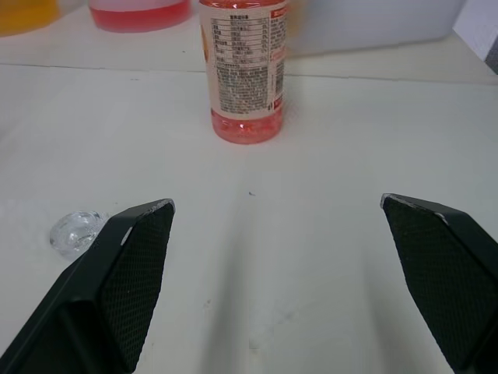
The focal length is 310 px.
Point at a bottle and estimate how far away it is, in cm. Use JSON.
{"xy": [243, 30], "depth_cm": 20.1}
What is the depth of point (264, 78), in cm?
22.2
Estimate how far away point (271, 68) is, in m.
0.22
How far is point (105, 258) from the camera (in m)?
0.06
